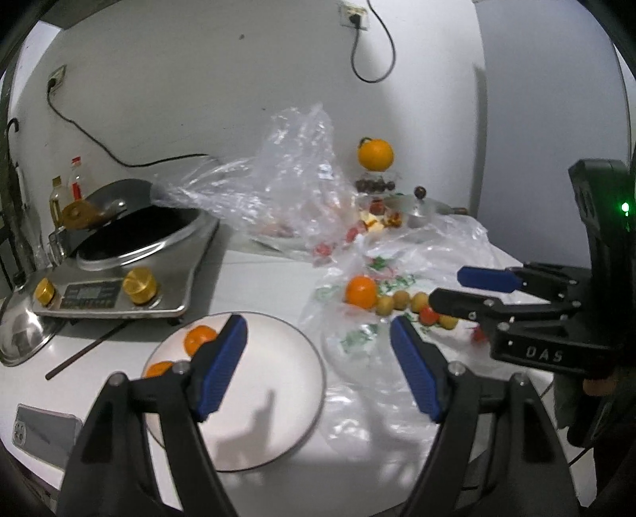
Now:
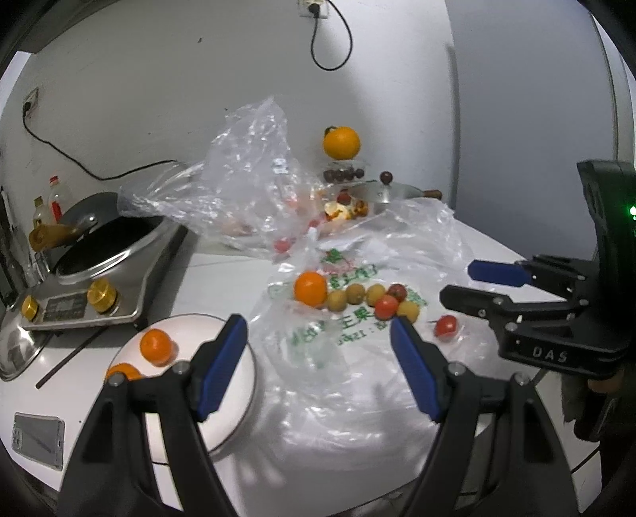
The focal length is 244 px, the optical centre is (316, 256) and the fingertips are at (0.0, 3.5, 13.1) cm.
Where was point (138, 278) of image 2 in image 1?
[180, 272]
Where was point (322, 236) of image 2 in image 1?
[370, 244]
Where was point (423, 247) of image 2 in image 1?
[457, 261]
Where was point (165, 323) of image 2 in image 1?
[212, 321]
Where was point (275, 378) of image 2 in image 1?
[334, 378]
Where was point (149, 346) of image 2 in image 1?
[196, 344]
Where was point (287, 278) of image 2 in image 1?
[336, 282]
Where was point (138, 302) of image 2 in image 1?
[185, 297]
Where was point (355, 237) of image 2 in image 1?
[399, 247]
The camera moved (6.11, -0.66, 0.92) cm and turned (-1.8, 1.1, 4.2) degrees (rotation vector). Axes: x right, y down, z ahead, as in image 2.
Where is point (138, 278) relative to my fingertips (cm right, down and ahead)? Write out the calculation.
Match in image 1: (180, 272)
Lens distortion: too large to triangulate
Depth ≈ 24.0 cm
Right of the camera ≈ -21.8 cm
Down from the camera ≈ 2.7 cm
Offset = (right, down, depth) - fingertips = (-21.8, 2.7, 24.0) - (0.0, 3.5, 13.1) = (-21.8, -0.8, 10.9) cm
Between the fingers? no
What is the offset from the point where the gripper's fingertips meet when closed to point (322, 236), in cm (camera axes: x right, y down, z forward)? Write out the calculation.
Match in image 1: (370, 244)
Lens distortion: small
Corrected for the turn = (370, 244) rotated by (1.8, -1.1, -4.2) degrees = (364, 233)
Disparity in x = 364 - 322 = 42 px
Pixels from centre = 364 - 316 = 48 px
Depth = (focal length × move right - pixels from centre × move ahead) / disparity = (244 × 6.11 - 48 × 0.92) / 42 = (1490.84 - 44.16) / 42 = 1446.68 / 42 = 34.4 cm
Right of the camera = (x - centre x) × depth / focal length = (322 - 316) × 34.4 / 244 = 0.8 cm
Down from the camera = (y - centre y) × depth / focal length = (236 - 256) × 34.4 / 244 = -2.8 cm
Offset = (right, down, depth) - fingertips = (0.8, -2.8, 34.4) - (0.0, 3.5, 13.1) = (0.8, -6.3, 21.3) cm
Between the fingers? no
